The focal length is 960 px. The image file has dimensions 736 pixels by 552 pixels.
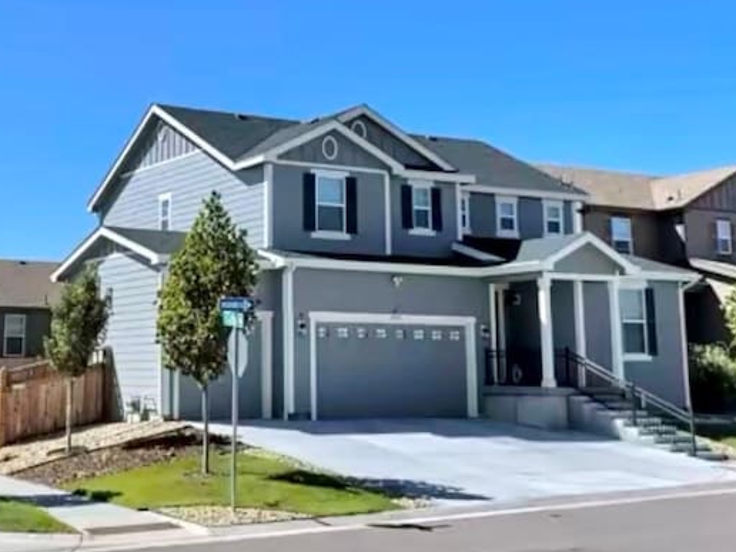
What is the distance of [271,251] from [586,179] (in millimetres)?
20956

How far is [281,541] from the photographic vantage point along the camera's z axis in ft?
39.8

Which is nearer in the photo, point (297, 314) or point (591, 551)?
point (591, 551)

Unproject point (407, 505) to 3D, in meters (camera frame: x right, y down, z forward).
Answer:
(0.62, 3.62, 15.09)

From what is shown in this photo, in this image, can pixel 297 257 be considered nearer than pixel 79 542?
No

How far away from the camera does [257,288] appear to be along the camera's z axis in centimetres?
2316

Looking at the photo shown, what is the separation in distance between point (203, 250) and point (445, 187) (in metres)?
12.4

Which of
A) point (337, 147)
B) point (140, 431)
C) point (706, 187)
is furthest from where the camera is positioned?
point (706, 187)

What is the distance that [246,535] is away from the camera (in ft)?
41.3

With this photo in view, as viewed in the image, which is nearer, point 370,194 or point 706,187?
point 370,194

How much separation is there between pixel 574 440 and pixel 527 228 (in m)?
10.1

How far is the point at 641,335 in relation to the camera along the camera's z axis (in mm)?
28376

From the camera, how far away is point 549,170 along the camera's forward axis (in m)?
40.7

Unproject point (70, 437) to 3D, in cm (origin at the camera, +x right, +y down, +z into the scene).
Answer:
(-649, 352, 2075)

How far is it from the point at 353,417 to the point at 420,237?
588 cm

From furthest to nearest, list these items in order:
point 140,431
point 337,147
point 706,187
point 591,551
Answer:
point 706,187 > point 337,147 > point 140,431 > point 591,551

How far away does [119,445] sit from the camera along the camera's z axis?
1972cm

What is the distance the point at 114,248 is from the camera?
2521cm

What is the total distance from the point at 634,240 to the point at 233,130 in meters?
18.4

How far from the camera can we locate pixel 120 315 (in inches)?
967

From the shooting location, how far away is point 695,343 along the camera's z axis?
36729mm

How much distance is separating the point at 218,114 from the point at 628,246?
702 inches

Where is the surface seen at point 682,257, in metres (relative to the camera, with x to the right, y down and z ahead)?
(12.46, -0.73, 38.28)
